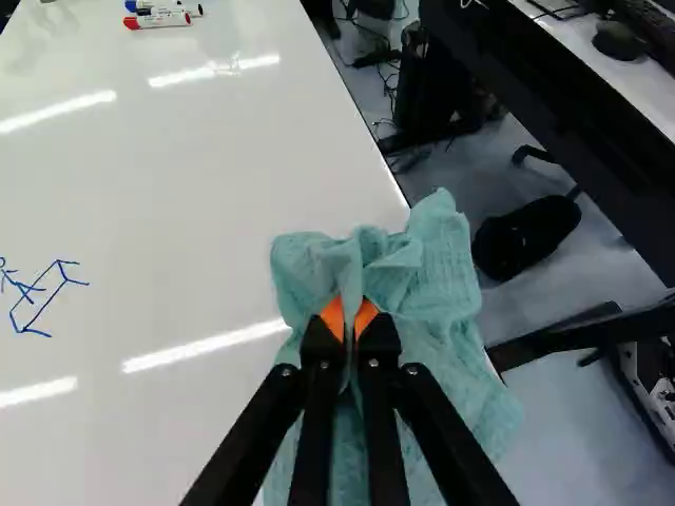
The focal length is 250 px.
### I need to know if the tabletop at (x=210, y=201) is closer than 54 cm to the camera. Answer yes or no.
Yes

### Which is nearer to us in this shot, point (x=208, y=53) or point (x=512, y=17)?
Point (x=208, y=53)

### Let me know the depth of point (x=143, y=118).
About 33.2 cm

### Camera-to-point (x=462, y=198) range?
About 122.5 cm

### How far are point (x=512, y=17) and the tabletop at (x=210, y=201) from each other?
About 64.4 cm

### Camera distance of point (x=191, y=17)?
About 43.3 cm

